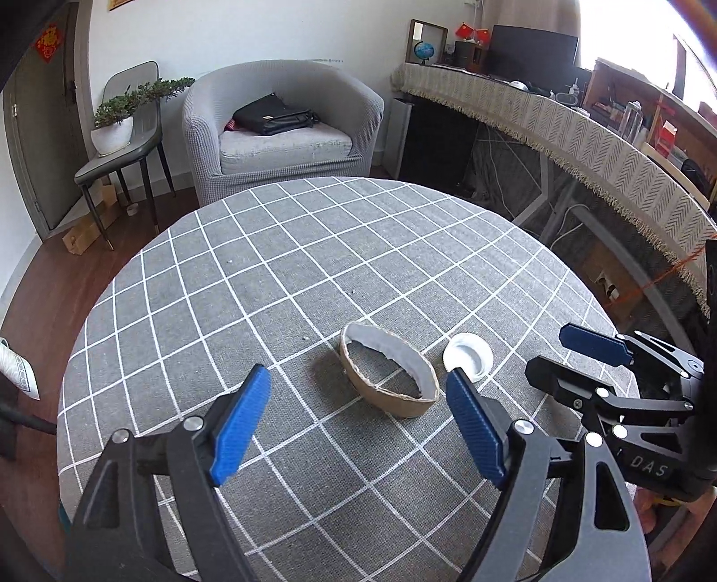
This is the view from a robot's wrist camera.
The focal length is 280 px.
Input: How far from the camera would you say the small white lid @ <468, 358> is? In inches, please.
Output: Approximately 6.3 in
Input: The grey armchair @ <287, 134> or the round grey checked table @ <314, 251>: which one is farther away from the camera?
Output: The grey armchair
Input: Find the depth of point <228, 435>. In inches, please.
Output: Approximately 2.7 in
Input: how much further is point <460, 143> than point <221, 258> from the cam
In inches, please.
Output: Approximately 44.2 in
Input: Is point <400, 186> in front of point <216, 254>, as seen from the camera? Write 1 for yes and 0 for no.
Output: 0
